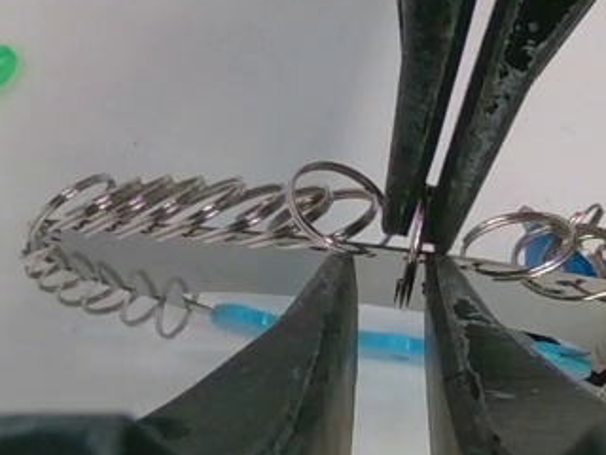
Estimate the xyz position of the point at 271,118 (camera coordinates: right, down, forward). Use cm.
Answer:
(-1.1, -4.2, 31.3)

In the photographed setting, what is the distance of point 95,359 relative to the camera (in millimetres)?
301

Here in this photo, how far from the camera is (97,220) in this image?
0.581ft

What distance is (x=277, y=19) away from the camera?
1.073 feet

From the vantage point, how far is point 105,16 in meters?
0.351

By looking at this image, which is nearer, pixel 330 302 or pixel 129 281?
pixel 330 302

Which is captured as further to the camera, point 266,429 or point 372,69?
point 372,69

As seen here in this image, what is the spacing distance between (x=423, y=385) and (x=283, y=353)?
0.176 m

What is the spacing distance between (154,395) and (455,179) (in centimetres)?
18.7

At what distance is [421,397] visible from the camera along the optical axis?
265mm

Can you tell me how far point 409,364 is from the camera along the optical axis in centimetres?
27.0

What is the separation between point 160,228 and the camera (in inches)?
6.70

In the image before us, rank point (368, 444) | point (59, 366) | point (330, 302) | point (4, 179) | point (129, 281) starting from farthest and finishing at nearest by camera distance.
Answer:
point (4, 179)
point (59, 366)
point (368, 444)
point (129, 281)
point (330, 302)

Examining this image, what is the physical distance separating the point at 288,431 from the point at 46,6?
32.6 centimetres

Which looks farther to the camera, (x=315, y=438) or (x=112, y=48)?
(x=112, y=48)

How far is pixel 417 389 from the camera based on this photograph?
0.875ft

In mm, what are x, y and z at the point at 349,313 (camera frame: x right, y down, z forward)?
(7, 13, 124)

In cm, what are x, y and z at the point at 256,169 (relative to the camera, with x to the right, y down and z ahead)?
(-1.6, -2.2, 30.8)

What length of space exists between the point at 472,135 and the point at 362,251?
0.124 ft

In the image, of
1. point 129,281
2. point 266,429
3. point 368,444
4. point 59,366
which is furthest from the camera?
point 59,366

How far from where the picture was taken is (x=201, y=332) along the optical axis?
294mm

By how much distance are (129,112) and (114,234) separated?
0.546 ft

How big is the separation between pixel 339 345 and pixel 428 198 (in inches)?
1.62
